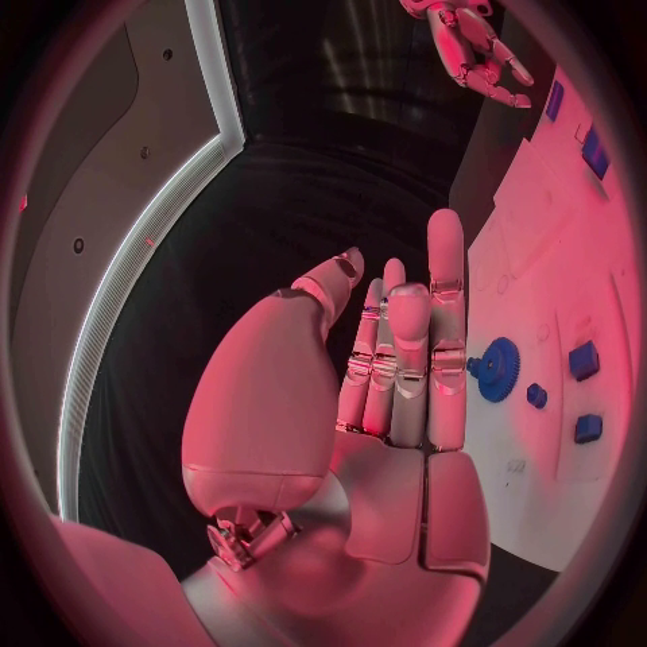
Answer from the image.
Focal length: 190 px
Find the distance between pixel (332,144) and the camera. In cm, please.
That's 105.4 centimetres.
Can you tell how far pixel (475,241) is from the camera? In cm, please.
Somewhere near 28.2 centimetres.
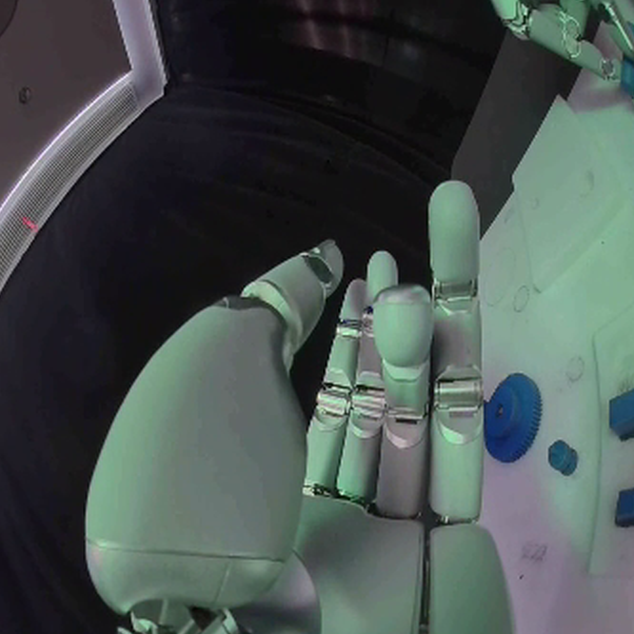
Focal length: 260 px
Find the distance between pixel (96,265) and the camera. In cm, please.
That's 70.8 centimetres.
Can you tell how far pixel (71,225) is from the camera? In cm, please.
Somewhere near 77.7 centimetres.
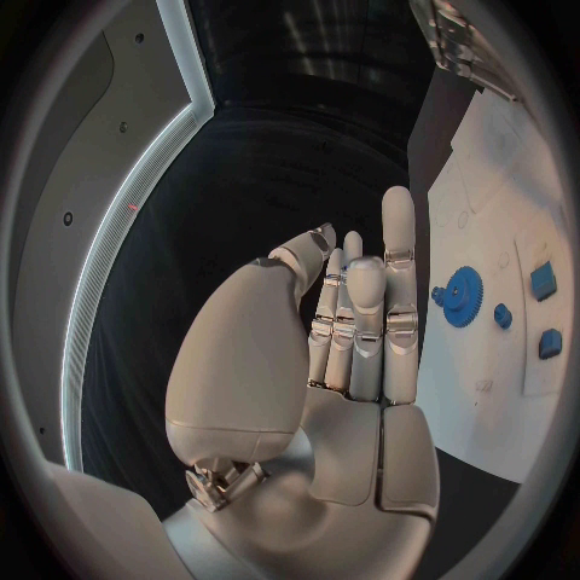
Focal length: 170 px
Find the distance between pixel (415,181) and the camera. In cm, please.
That's 34.1 centimetres.
Can you tell how far pixel (228,158) is from the camera? In cm, please.
Somewhere near 86.6 centimetres.
